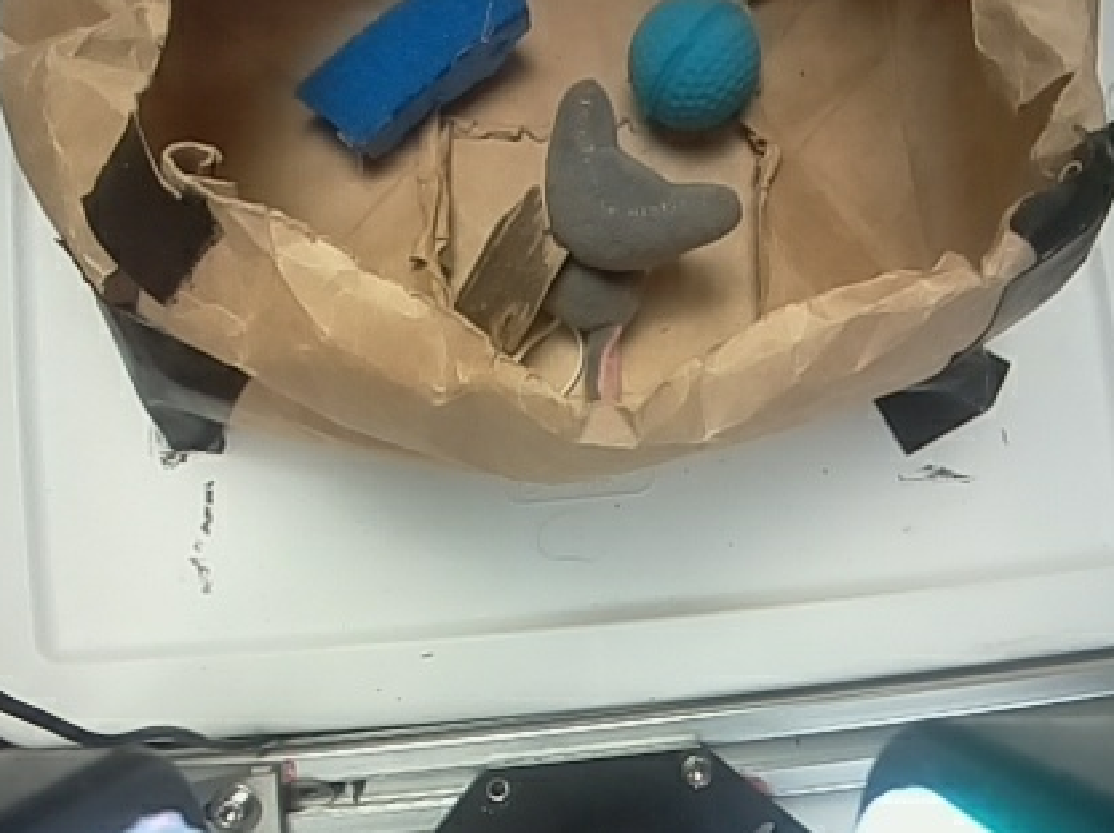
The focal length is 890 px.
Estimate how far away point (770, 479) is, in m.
0.279
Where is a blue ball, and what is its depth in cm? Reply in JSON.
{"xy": [693, 60], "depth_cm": 25.3}
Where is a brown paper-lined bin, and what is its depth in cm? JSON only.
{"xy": [492, 388], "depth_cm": 16.0}
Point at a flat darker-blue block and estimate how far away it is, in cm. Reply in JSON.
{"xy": [412, 54], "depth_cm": 26.3}
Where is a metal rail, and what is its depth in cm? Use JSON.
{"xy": [762, 738], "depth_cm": 27.4}
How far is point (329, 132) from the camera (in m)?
0.289
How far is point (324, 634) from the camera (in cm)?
28.1
